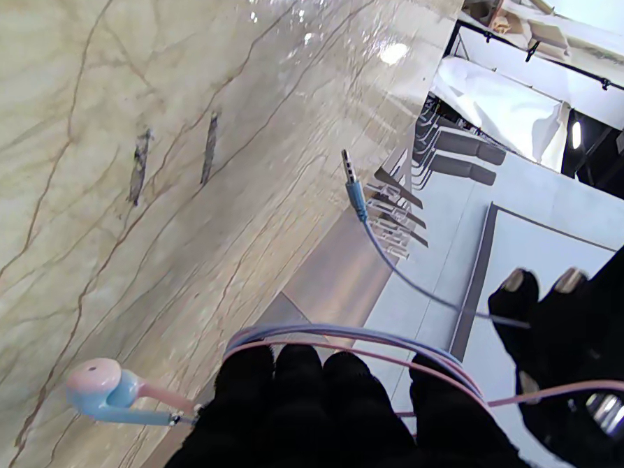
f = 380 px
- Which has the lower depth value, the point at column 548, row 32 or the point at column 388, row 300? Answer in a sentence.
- The point at column 388, row 300 is the nearer one.
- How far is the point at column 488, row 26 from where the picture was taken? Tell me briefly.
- 185.2 cm from the camera.
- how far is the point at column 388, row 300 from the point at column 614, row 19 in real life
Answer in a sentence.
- That's roughly 364.1 cm.
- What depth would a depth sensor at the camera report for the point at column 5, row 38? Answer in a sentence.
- The camera is 12.9 cm from the point at column 5, row 38.
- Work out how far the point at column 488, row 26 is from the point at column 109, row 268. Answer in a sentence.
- They're about 221.0 cm apart.
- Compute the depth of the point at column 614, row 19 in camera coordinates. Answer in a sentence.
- That's 276.4 cm.
